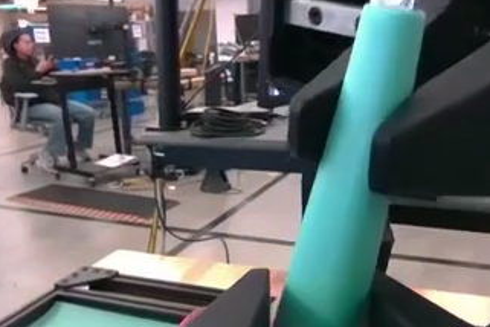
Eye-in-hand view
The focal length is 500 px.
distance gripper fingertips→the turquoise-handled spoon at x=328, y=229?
2.1 centimeters.

